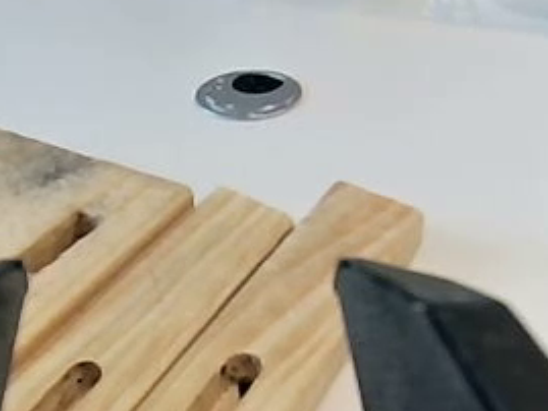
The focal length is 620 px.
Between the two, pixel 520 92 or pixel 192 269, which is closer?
pixel 192 269

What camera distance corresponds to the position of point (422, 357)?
7.6 cm

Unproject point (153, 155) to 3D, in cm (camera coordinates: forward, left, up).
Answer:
(29.5, 5.8, 2.4)

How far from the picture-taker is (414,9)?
1.477ft

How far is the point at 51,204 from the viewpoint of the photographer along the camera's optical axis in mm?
219

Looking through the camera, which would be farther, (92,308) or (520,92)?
(520,92)

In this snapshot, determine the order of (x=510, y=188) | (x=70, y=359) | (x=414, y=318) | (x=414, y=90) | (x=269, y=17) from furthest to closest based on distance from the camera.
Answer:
(x=269, y=17) → (x=414, y=90) → (x=510, y=188) → (x=70, y=359) → (x=414, y=318)

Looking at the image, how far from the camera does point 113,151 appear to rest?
0.299 m

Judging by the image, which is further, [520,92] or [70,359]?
[520,92]

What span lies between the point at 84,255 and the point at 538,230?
0.166 meters

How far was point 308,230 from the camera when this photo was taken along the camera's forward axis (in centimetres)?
21.3

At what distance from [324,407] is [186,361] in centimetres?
4.3

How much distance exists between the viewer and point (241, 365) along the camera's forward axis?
168mm

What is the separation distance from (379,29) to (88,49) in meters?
0.189

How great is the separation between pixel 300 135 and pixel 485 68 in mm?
122

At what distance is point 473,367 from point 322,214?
152 millimetres

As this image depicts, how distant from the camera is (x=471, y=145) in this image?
301 millimetres

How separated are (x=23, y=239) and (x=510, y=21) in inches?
13.48

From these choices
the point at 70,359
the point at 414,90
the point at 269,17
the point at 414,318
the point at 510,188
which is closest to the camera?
the point at 414,318

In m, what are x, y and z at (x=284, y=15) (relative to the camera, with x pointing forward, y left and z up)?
(0.452, -0.005, 0.132)

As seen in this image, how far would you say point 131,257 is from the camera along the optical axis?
0.652ft

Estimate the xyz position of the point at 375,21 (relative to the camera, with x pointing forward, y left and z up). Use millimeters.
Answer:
(435, -63, 119)

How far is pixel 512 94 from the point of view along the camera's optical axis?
1.122ft
